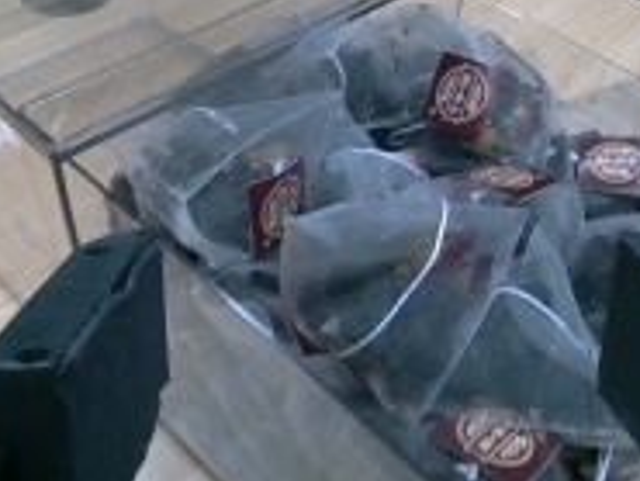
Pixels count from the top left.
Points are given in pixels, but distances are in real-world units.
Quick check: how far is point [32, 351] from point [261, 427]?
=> 11.7 cm
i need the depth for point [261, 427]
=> 18.2 cm
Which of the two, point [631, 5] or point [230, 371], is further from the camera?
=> point [631, 5]
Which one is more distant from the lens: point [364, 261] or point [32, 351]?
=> point [364, 261]
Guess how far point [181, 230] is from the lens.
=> 16.7 cm
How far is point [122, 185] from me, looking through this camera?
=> 17.7 cm
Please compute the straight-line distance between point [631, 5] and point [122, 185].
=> 39.0 cm
